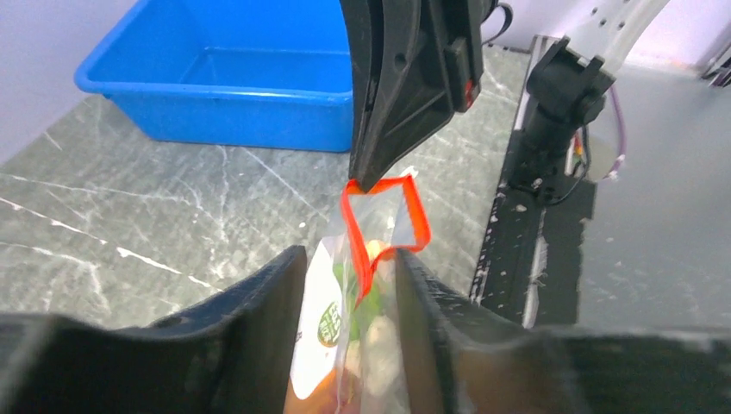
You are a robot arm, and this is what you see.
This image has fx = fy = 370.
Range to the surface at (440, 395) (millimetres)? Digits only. 61
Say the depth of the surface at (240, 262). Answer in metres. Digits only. 0.459
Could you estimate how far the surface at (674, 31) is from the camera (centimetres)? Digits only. 62.9
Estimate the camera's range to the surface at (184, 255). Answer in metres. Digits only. 0.466
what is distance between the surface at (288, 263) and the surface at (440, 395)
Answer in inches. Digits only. 2.7
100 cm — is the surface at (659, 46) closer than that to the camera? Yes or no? Yes.
